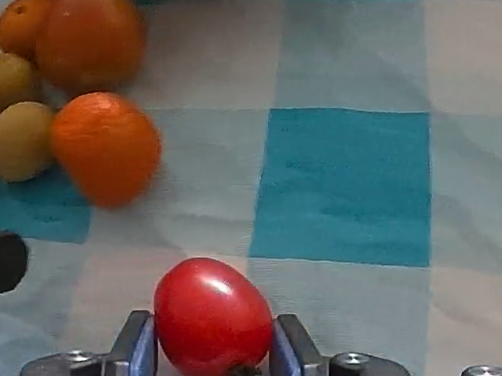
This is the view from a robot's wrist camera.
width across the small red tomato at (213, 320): 3 cm
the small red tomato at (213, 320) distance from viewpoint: 13 cm
